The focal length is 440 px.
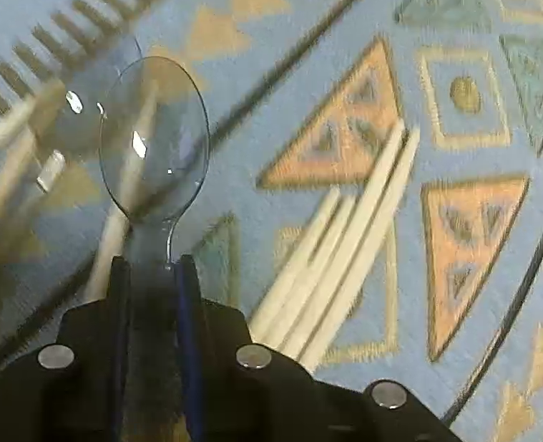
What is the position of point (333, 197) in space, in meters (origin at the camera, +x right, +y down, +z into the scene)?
(0.022, -0.008, 0.153)

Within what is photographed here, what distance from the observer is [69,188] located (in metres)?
0.138

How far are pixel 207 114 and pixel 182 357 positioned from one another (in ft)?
0.306

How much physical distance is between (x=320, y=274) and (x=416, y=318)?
4.0cm

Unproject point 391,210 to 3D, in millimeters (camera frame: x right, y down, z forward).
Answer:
(44, -3, 154)

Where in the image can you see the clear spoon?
(154, 130)

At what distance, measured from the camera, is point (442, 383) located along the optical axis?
0.145 m

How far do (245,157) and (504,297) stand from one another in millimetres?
117

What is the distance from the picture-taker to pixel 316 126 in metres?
0.159

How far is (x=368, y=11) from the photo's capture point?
17.8cm

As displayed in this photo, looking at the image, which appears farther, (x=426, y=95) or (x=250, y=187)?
(x=426, y=95)

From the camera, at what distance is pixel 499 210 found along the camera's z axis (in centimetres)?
16.4

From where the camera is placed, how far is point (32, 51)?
0.485ft

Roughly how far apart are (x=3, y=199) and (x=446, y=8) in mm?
214

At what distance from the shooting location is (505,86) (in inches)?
7.16

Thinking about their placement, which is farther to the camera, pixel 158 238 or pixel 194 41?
pixel 194 41

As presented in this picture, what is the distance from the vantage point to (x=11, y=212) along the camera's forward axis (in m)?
0.132

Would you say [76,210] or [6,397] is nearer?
[6,397]
